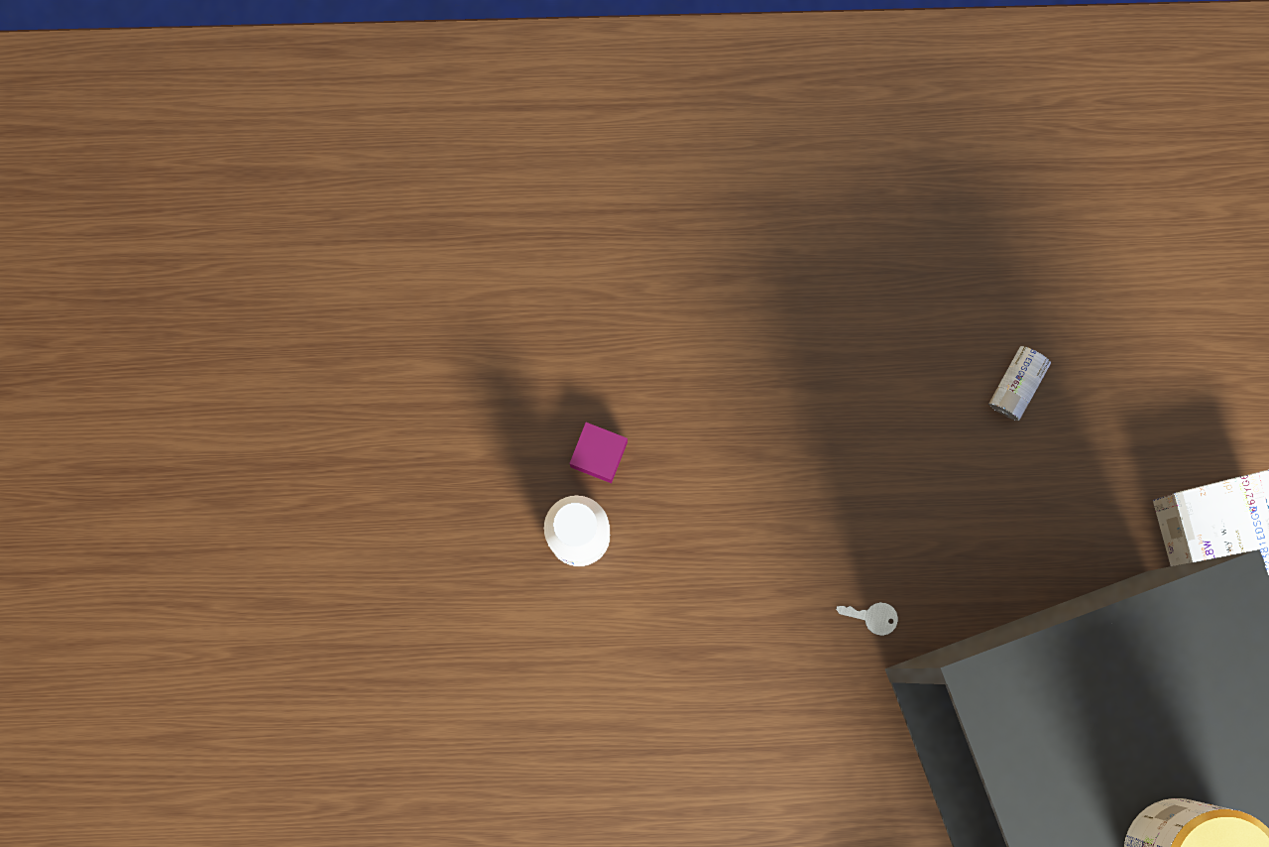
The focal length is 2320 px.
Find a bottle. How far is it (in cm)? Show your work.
Pixel: (577, 531)
Edges: (544, 531), (609, 531)
Size in pixels = 609 − 544 = 65 px
True size ≈ 4.6 cm
Depth = focal length × true size / size in pixels = 2320 × 4.6 / 65 = 164.2 cm
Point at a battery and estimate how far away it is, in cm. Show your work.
Pixel: (1019, 383)
Edges: (1003, 413), (1036, 352)
Size in pixels = √((1036 − 1003)² + (413 − 352)²) = 69 px
True size ≈ 5.2 cm
Depth = focal length × true size / size in pixels = 2320 × 5.2 / 69 = 174.8 cm
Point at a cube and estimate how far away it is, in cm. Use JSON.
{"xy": [598, 452], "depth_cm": 171.0}
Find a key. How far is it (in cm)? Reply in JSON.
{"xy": [873, 617], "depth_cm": 172.8}
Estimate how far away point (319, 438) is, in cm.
174.3
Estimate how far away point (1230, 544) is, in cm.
166.7
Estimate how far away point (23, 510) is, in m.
1.737
